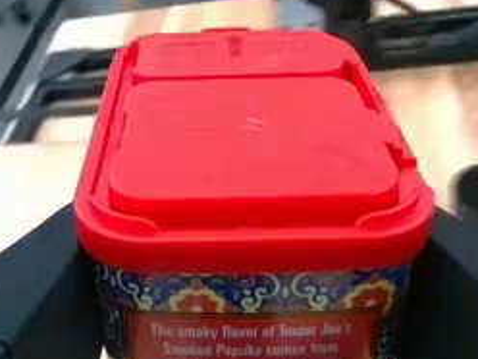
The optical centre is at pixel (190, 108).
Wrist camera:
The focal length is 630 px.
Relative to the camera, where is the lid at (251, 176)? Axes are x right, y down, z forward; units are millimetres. (8, 9, 78)
